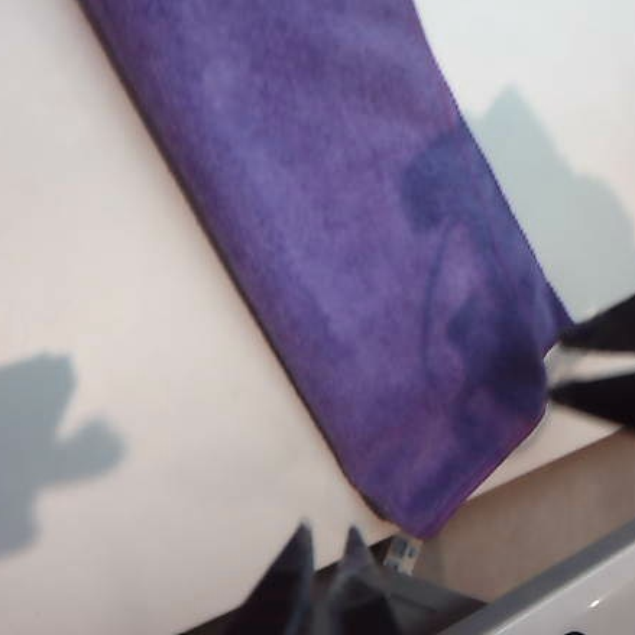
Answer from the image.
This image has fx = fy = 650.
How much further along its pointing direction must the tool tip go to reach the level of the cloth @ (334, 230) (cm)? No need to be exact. Close to 20 cm.
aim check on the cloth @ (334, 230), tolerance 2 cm No
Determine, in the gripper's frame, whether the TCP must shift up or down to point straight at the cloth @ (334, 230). Go down.
